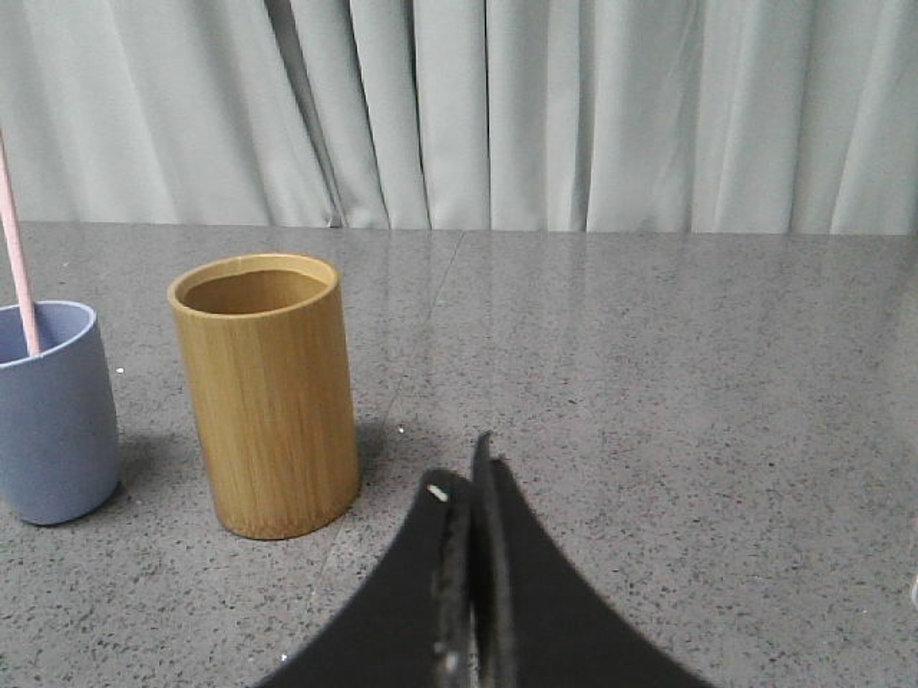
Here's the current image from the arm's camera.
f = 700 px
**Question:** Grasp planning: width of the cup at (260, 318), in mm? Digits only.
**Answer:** 75

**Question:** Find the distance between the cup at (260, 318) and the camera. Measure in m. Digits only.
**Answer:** 0.316

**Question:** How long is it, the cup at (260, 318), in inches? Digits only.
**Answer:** 6.0

